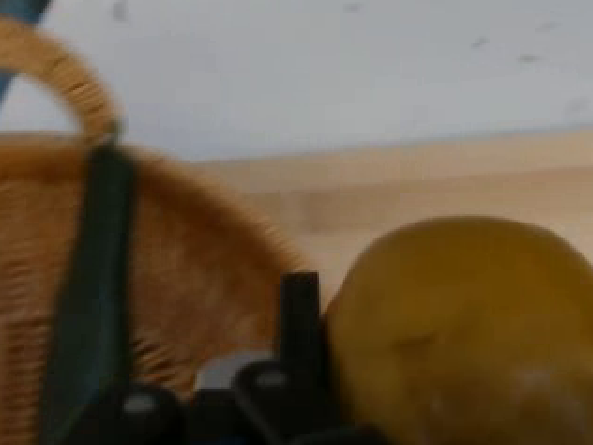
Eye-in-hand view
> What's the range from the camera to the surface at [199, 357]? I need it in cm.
46.2 centimetres
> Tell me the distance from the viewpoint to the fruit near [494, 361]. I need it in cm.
14.7 centimetres
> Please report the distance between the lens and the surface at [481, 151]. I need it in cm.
51.9 centimetres
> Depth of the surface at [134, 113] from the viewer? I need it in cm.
55.9 centimetres
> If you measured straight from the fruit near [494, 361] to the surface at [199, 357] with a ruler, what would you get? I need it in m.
0.324 metres
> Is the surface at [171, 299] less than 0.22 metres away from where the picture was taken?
no
